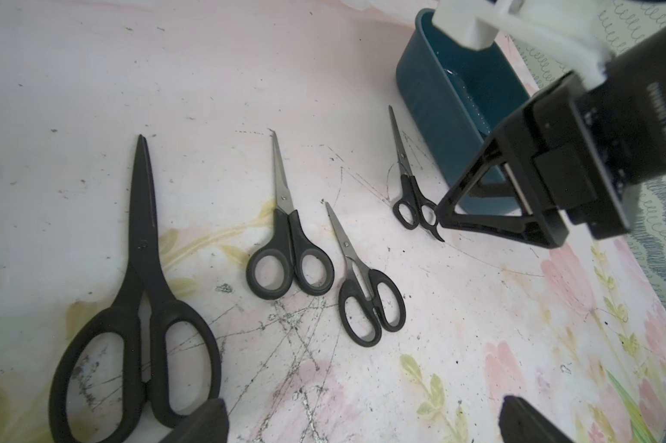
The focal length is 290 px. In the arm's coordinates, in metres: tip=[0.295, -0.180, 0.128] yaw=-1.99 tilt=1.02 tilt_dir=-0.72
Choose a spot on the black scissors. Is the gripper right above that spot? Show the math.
Black scissors: pixel (117, 319)
Where the gripper would land: (287, 415)
Offset right in the image ≈ -0.098 m
Offset up in the image ≈ 0.043 m
Image right, in the arm's axes = (cos(yaw), sin(yaw)) = (cos(-1.99), sin(-1.99)) = (-0.407, -0.913)
Image up, in the arm's axes = (-sin(yaw), cos(yaw)) = (0.913, -0.407)
Move = offset right × image right + offset up × image up = -0.098 × (-0.407, -0.913) + 0.043 × (0.913, -0.407) = (0.079, 0.072) m
Goal = tip + move = (0.295, -0.180) + (0.079, 0.072) = (0.374, -0.108) m
Distance to move = √(0.079² + 0.072²) = 0.107 m
Lined up (within 0.02 m)? 0.107 ≥ 0.02, so no
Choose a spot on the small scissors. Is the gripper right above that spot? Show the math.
Small scissors: pixel (289, 246)
Where the gripper would land: (287, 415)
Offset right in the image ≈ -0.013 m
Offset up in the image ≈ 0.106 m
Image right, in the arm's axes = (cos(yaw), sin(yaw)) = (cos(-1.99), sin(-1.99)) = (-0.407, -0.913)
Image up, in the arm's axes = (-sin(yaw), cos(yaw)) = (0.913, -0.407)
Move = offset right × image right + offset up × image up = -0.013 × (-0.407, -0.913) + 0.106 × (0.913, -0.407) = (0.102, -0.031) m
Goal = tip + move = (0.295, -0.180) + (0.102, -0.031) = (0.397, -0.211) m
Distance to move = √(0.102² + (-0.031)²) = 0.107 m
Lined up (within 0.02 m)? 0.107 ≥ 0.02, so no
